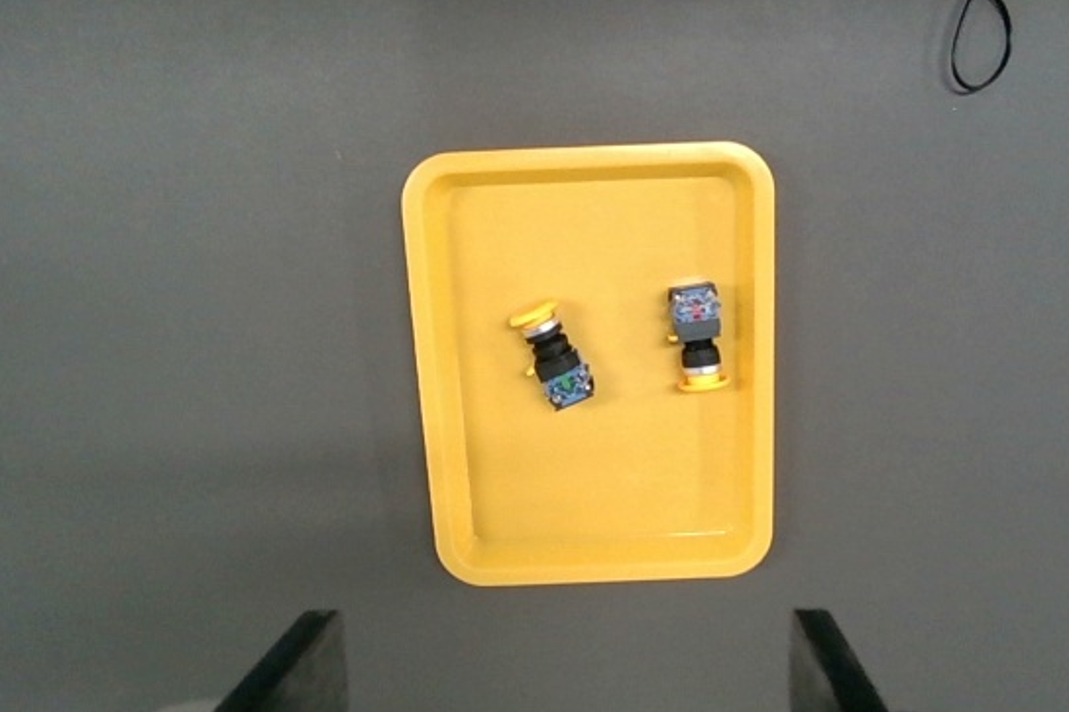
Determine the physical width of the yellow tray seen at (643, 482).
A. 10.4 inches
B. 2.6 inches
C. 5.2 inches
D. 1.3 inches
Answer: A
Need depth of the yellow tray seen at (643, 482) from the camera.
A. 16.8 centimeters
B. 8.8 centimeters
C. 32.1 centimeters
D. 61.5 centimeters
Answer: D
